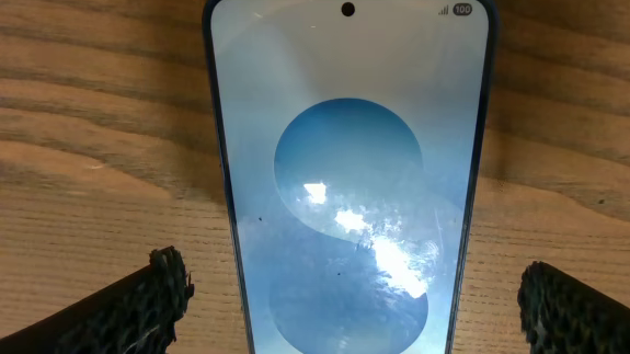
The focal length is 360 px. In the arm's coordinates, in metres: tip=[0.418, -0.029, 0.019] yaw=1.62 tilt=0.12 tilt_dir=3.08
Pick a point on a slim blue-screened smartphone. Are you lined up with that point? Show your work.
Slim blue-screened smartphone: at (348, 180)
Going straight down, the gripper lands at: (349, 242)
Error right in the image ≈ -0.001 m
Error up in the image ≈ 0.022 m
Image right, in the arm's axes = (cos(yaw), sin(yaw)) = (cos(1.62), sin(1.62)) = (-0.049, 0.999)
Image up, in the arm's axes = (-sin(yaw), cos(yaw)) = (-0.999, -0.049)
Move = error right * image right + error up * image up = -0.001 * (-0.049, 0.999) + 0.022 * (-0.999, -0.049) = (-0.022, -0.002) m
Goal = tip + move = (0.418, -0.029) + (-0.022, -0.002) = (0.396, -0.031) m
Length of the move = sqrt((-0.022)^2 + (-0.002)^2) = 0.022 m
Lined up (within 0.02 m)? 0.022 >= 0.02, so no
